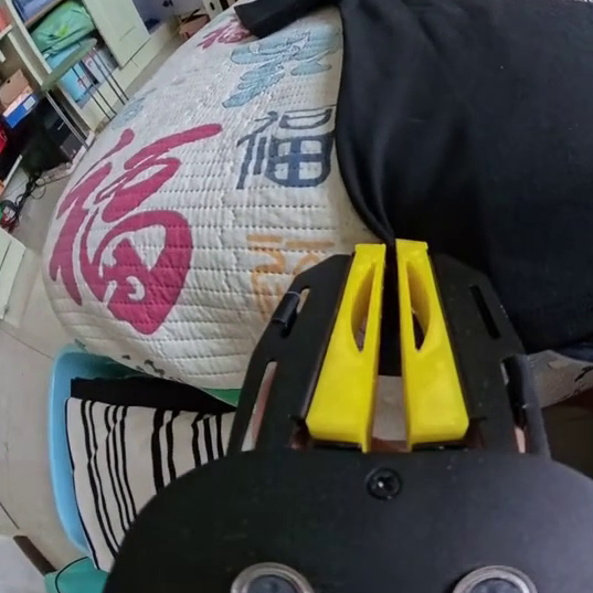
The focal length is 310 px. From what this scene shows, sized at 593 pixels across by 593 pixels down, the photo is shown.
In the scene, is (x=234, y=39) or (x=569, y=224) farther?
(x=234, y=39)

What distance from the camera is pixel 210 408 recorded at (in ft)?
1.280

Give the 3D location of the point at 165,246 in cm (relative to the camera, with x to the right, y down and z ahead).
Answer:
(-9.9, -3.3, 22.5)

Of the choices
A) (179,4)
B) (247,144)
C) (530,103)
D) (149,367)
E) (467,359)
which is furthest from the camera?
(179,4)

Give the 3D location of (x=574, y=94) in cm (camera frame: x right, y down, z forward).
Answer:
(19.7, -14.7, 12.8)

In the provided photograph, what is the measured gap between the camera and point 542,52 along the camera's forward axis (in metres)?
0.152

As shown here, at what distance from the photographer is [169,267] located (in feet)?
0.741

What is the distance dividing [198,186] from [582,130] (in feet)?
0.924

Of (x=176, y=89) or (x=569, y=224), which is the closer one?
(x=569, y=224)

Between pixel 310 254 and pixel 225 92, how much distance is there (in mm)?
229

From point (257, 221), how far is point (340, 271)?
0.114m

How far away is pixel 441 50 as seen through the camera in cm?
20.0

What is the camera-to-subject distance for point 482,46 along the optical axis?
181 mm

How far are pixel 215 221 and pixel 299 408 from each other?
172 mm

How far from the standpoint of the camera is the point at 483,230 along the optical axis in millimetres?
142

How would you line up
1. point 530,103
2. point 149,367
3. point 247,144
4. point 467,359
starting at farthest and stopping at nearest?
point 149,367
point 247,144
point 530,103
point 467,359

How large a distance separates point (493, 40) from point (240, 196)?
273 mm

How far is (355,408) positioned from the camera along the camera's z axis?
0.069 meters

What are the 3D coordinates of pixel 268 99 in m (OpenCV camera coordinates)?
(-0.036, -0.180, 0.258)

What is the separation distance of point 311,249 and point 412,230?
0.063 metres

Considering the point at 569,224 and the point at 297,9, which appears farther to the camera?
the point at 297,9

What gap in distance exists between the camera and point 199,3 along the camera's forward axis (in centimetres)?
180.4

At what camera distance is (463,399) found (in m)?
0.063
